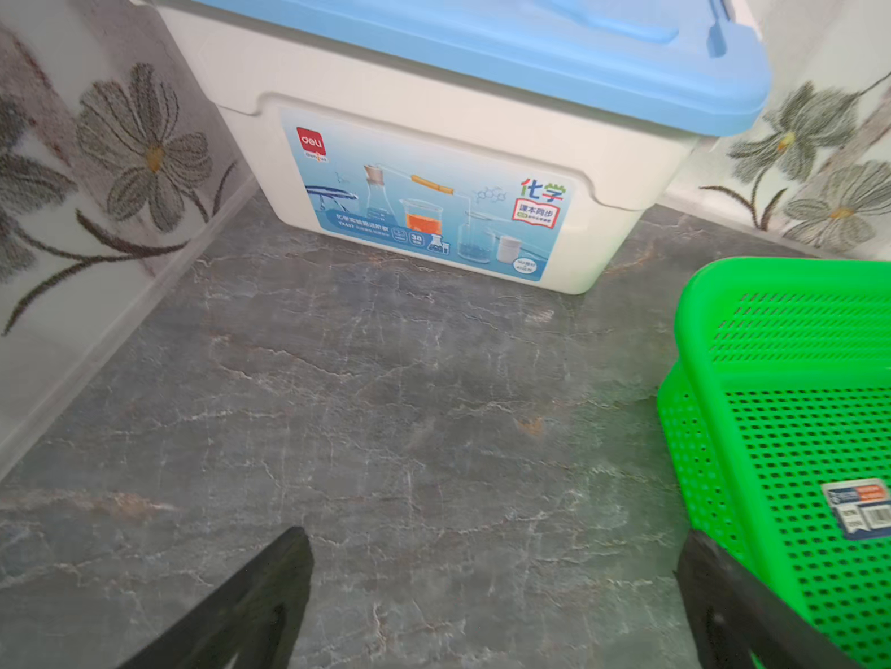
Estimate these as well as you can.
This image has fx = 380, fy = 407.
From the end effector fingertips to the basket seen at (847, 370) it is 37.4 cm.
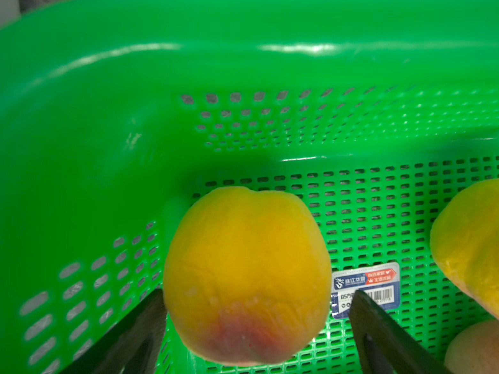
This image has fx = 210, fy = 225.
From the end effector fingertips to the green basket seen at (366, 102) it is 8.9 cm.
